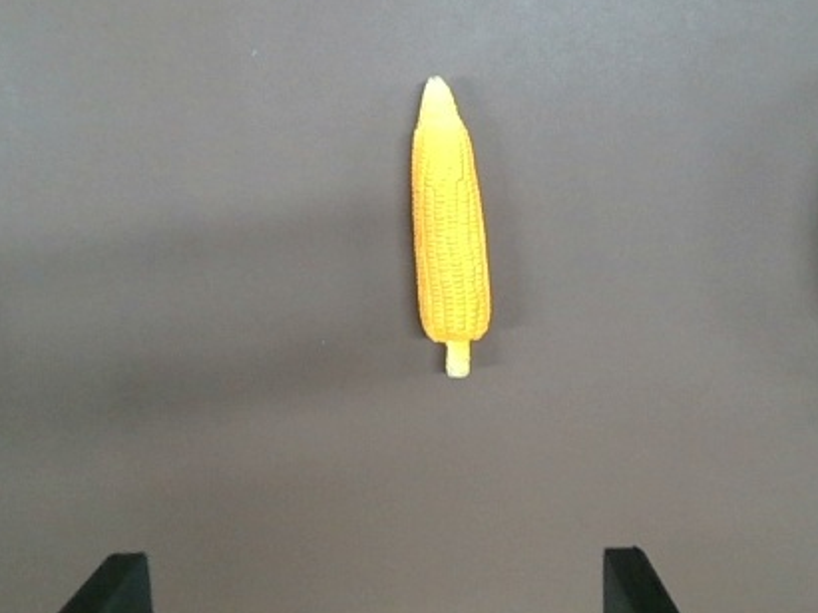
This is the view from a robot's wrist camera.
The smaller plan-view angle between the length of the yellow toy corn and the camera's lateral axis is 85°.
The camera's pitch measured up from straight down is 16°.
